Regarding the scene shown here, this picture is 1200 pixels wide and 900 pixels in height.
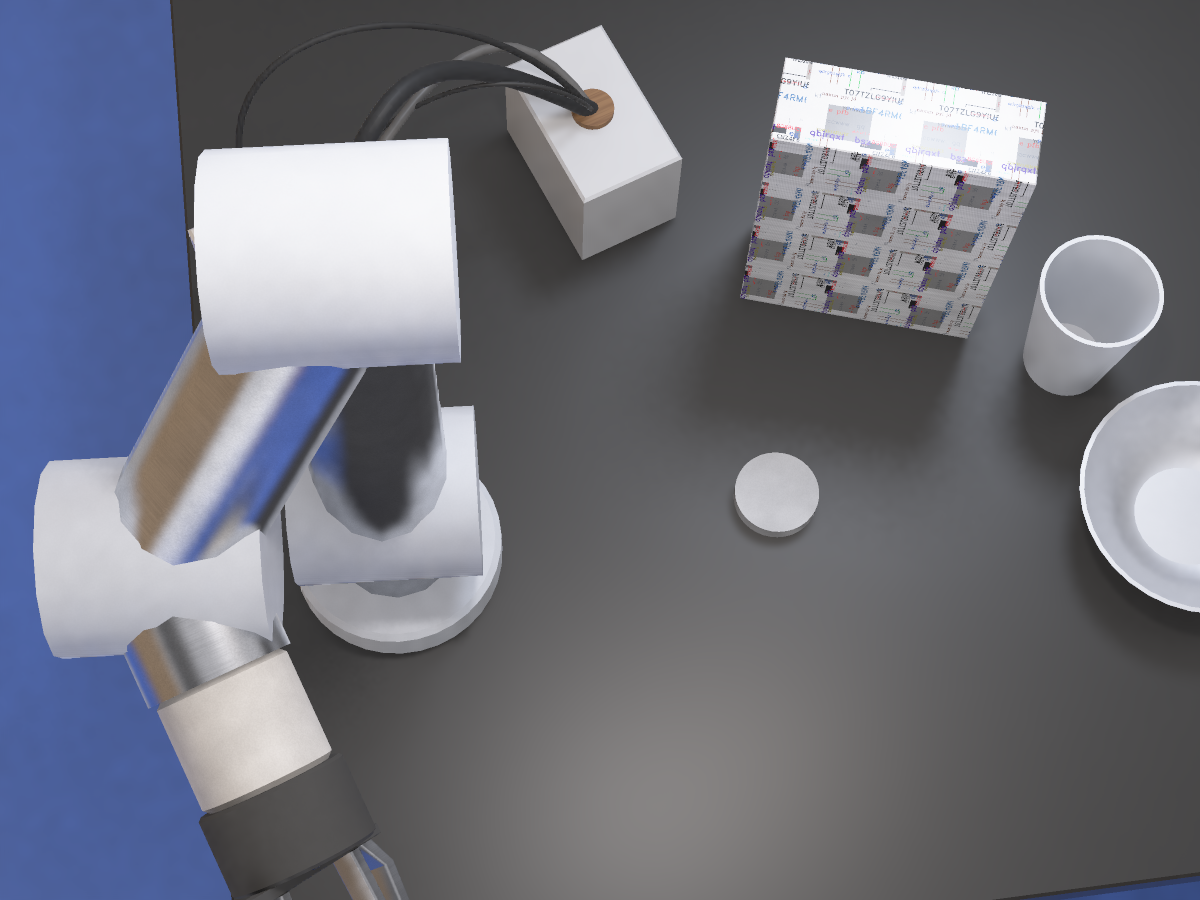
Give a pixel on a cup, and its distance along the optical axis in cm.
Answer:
[1093, 308], 140.6 cm

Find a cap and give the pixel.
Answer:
[776, 494]

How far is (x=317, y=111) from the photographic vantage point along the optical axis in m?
1.485

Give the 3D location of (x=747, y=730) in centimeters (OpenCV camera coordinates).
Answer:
(9.5, 18.0, 132.6)

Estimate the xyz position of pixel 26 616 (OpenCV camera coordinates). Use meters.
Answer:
(-0.596, 0.173, 2.150)

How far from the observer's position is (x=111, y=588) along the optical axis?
1.031 metres

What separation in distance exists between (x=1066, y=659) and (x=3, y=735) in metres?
1.194

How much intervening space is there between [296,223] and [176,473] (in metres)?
0.162

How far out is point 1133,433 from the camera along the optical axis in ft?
4.540

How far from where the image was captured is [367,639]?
4.307 ft

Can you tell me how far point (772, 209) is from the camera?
131.2 cm

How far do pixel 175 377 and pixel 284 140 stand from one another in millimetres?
516

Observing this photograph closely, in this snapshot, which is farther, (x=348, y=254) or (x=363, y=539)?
(x=363, y=539)

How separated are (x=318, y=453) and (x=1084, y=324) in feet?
1.925

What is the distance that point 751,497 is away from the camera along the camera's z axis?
1372mm

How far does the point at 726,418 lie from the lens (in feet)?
4.608

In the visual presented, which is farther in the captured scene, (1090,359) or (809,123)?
(1090,359)

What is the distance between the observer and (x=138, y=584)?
1.031 m

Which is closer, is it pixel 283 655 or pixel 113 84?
pixel 283 655
